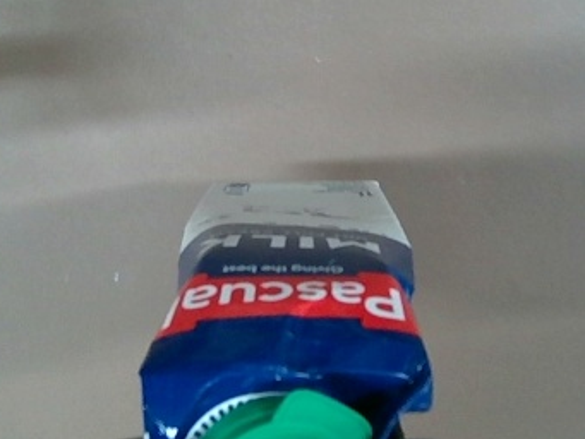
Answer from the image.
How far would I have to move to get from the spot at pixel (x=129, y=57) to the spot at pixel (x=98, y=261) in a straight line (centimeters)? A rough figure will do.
~12cm
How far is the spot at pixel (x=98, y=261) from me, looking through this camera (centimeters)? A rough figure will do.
41cm.
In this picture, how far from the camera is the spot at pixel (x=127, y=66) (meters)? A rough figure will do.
0.38m.
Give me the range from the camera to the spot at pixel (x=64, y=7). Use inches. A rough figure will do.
Roughly 15in.
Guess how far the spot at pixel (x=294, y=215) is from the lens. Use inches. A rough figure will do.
Approximately 7in.
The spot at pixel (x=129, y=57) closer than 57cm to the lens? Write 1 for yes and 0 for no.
1
